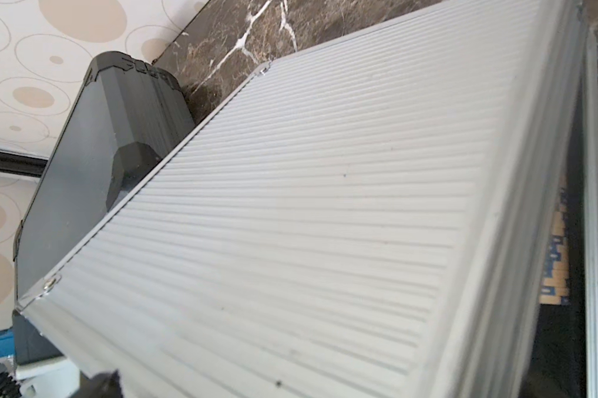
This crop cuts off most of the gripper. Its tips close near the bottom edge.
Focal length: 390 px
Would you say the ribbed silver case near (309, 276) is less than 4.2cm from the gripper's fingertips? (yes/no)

yes

